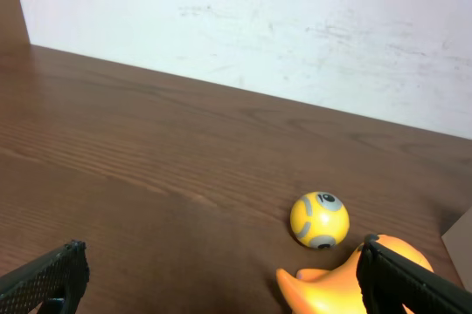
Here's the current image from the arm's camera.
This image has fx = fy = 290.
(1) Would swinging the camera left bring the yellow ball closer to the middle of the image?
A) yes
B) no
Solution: B)
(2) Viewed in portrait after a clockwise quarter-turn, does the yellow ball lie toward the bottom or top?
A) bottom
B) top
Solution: A)
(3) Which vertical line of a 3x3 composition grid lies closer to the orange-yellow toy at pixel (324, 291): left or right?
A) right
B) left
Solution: A)
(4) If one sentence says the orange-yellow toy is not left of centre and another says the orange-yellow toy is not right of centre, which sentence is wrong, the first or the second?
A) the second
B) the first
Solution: A)
